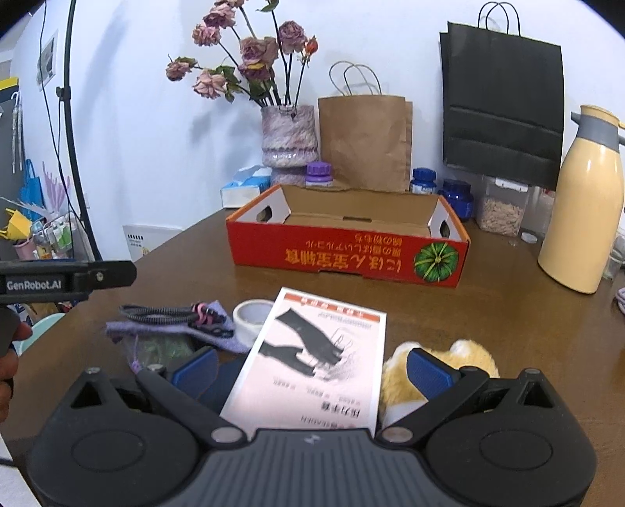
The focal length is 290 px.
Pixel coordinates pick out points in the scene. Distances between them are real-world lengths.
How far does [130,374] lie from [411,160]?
2.102ft

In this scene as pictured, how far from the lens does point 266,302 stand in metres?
0.295

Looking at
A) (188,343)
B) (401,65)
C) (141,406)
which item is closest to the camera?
(141,406)

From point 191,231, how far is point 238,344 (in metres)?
0.376

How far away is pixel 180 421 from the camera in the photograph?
58mm

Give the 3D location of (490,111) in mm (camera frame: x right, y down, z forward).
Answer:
(339, -328, 410)

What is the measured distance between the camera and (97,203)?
114.1 cm

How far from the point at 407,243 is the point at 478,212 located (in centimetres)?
34.9

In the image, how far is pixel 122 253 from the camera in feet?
4.084

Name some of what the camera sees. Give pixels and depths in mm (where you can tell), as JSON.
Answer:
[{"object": "open red cardboard box", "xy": [348, 258], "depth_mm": 371}, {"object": "plush toy", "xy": [443, 356]}, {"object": "tape roll", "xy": [252, 314], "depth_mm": 292}, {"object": "white glove packet", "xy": [312, 363]}]

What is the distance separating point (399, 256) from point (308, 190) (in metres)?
0.284

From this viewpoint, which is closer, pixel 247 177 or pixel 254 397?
pixel 254 397

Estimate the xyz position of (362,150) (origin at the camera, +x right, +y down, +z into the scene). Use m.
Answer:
(0.106, -0.284, 0.579)

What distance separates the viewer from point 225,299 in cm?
35.0

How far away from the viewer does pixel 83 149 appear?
0.990 m

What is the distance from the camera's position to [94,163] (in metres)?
1.011

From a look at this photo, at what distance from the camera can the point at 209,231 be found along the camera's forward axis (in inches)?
21.52

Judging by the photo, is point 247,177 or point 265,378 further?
point 247,177
